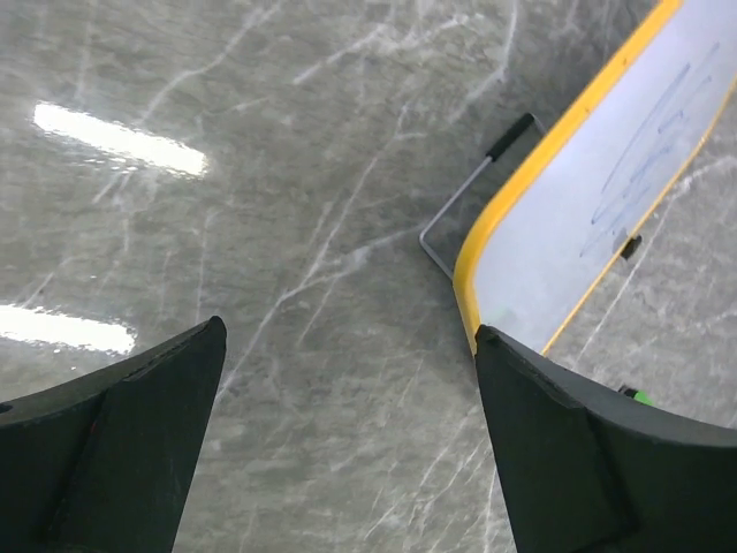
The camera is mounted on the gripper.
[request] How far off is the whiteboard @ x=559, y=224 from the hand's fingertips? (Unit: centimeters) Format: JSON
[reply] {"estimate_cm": 12.5}
